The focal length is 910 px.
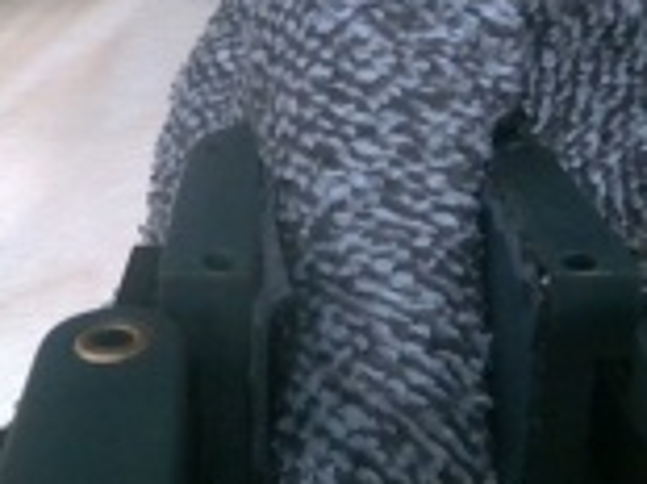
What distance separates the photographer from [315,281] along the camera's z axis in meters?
0.08

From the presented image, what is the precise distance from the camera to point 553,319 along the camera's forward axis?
0.232 feet

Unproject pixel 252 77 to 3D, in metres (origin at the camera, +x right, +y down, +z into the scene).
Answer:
(-0.007, -0.017, 0.090)

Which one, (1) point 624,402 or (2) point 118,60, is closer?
(1) point 624,402

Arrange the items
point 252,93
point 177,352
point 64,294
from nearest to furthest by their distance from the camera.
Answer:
point 177,352 < point 252,93 < point 64,294

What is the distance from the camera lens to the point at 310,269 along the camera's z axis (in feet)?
0.26

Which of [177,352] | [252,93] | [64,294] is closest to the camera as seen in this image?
[177,352]

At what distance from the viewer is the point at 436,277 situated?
0.262 ft

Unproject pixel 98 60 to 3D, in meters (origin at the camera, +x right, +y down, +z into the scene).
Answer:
(-0.036, -0.029, 0.141)

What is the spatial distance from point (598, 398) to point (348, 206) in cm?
2.5

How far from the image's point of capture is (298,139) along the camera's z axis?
0.274 feet

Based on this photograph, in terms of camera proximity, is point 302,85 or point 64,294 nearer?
point 302,85

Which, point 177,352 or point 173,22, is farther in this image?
point 173,22

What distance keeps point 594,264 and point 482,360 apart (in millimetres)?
14

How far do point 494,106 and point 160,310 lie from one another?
3.5cm

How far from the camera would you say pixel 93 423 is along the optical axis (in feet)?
0.20

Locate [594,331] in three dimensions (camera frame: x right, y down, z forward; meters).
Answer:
(0.021, 0.007, 0.071)

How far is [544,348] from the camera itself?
0.07 meters

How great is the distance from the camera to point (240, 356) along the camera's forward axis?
71 millimetres

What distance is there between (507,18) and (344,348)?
0.107ft

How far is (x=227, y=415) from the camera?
73mm
